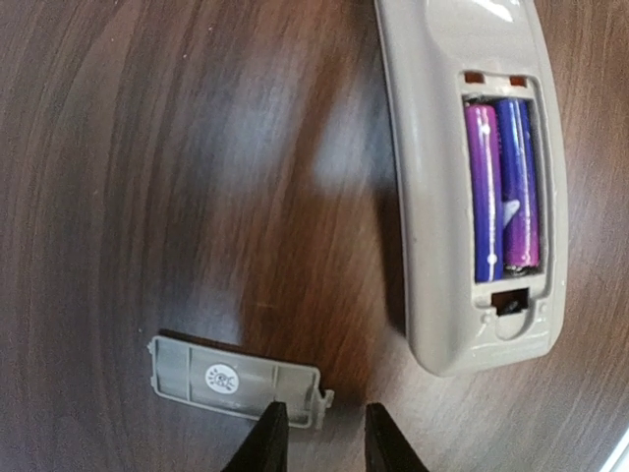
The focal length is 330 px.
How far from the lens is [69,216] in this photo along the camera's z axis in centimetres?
9.3

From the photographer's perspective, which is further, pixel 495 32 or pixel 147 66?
pixel 147 66

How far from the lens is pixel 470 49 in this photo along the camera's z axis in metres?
0.064

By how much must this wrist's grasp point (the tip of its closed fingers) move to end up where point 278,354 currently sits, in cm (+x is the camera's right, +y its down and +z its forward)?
(-1.5, -1.9, 0.5)

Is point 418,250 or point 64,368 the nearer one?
point 418,250

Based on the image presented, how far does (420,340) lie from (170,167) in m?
0.086

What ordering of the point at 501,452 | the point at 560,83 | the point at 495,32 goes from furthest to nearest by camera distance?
the point at 501,452 > the point at 560,83 > the point at 495,32

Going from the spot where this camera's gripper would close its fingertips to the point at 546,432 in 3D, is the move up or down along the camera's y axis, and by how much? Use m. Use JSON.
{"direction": "down", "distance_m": 0.026}

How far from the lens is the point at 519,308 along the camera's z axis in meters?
0.075

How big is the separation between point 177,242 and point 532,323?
10.2 cm

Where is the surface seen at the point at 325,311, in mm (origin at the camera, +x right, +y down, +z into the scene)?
(1, 19, 96)

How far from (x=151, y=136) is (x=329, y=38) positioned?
0.201 feet

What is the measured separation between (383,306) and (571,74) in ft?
0.347

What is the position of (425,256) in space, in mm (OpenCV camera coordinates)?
(24, 3, 76)

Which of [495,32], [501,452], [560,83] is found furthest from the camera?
[501,452]

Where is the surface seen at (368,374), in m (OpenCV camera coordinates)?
(0.014, 0.041, 0.099)

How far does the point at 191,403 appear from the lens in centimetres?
9.9

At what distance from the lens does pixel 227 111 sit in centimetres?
8.8

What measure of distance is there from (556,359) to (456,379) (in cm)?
4.3

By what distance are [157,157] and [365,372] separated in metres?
0.092

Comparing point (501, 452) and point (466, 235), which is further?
point (501, 452)

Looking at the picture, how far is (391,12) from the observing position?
0.223 ft

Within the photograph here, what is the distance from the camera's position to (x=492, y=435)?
10.3cm

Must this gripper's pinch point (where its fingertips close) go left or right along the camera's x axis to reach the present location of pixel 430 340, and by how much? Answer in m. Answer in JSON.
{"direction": "right", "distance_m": 0.026}

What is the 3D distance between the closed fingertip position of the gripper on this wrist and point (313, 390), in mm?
10

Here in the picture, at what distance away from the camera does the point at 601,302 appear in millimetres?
95

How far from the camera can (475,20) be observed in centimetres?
6.2
